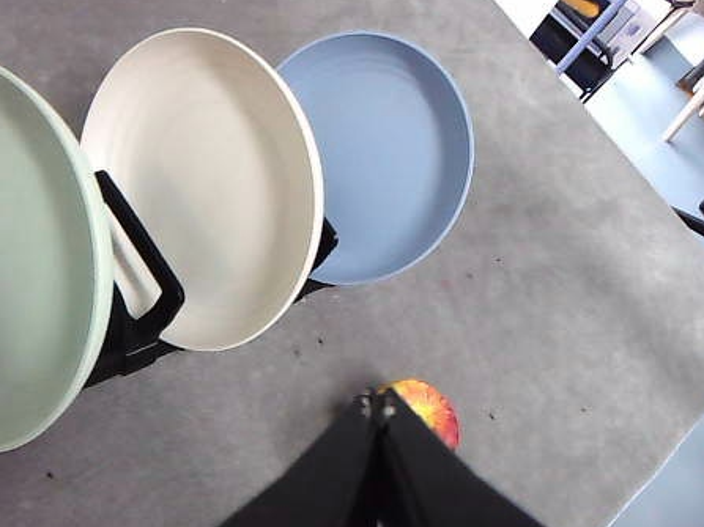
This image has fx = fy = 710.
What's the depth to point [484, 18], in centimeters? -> Roughly 101.7cm from the viewpoint.
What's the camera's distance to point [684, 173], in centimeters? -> About 279.4cm from the camera.
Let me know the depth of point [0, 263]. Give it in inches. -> It's 15.5in away.
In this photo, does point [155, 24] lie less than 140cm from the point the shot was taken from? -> Yes.
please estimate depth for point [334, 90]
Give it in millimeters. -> Approximately 581mm.
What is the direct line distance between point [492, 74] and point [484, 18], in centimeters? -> approx 13.0cm
